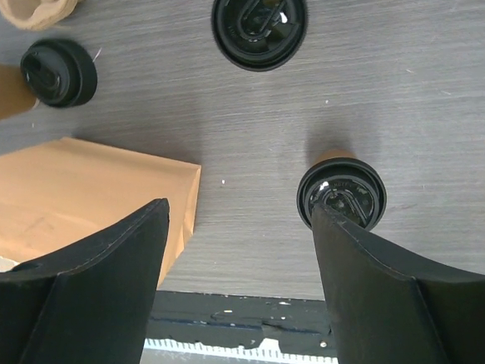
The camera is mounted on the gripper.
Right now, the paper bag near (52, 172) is 292 mm from the gripper tips.
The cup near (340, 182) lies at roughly 313 mm from the camera.
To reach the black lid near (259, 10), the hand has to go right.
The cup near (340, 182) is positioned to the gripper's right.
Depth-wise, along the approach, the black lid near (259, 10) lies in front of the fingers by 208 mm.
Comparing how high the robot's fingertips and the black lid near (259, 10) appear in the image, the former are lower.
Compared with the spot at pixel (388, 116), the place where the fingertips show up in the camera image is lower.
